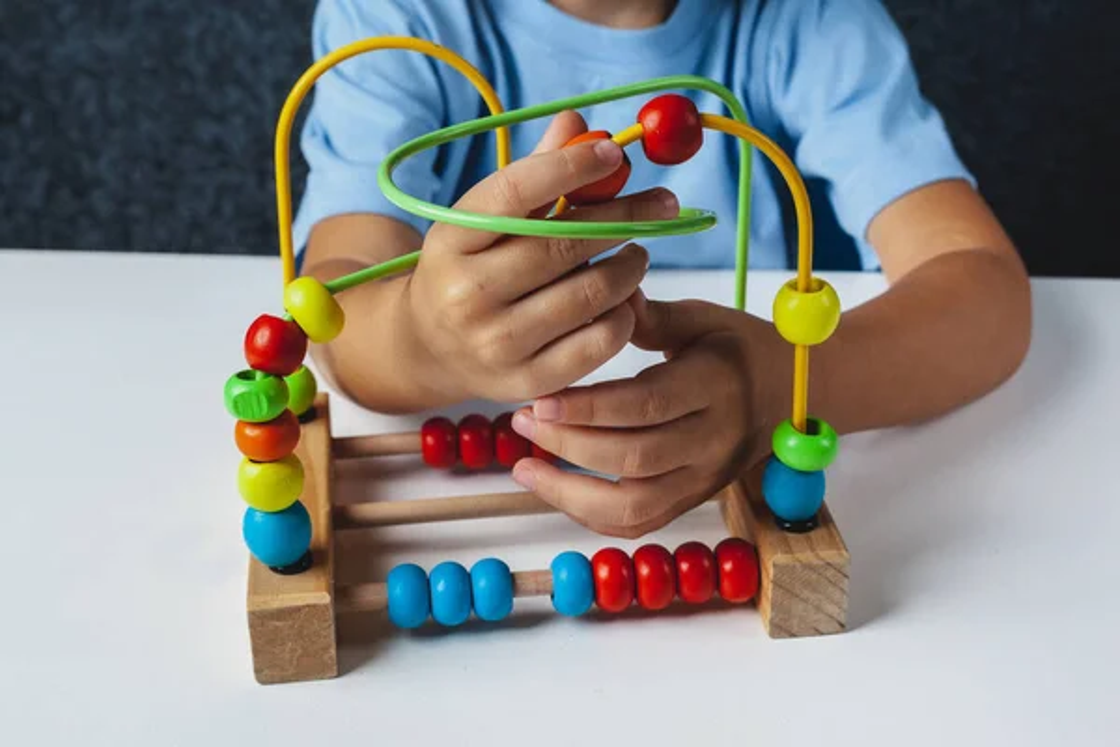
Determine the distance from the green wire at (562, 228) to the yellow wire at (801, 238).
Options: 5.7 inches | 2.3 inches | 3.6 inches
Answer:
3.6 inches
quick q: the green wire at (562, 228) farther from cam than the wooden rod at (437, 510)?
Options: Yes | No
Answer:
No
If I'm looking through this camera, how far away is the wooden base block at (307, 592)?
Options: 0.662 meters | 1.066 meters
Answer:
0.662 meters
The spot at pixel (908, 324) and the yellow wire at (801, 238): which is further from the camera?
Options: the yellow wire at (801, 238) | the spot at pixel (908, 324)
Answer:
the spot at pixel (908, 324)
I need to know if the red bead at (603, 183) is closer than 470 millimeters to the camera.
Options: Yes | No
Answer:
No
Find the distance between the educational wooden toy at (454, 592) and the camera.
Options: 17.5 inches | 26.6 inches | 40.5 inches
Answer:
26.6 inches
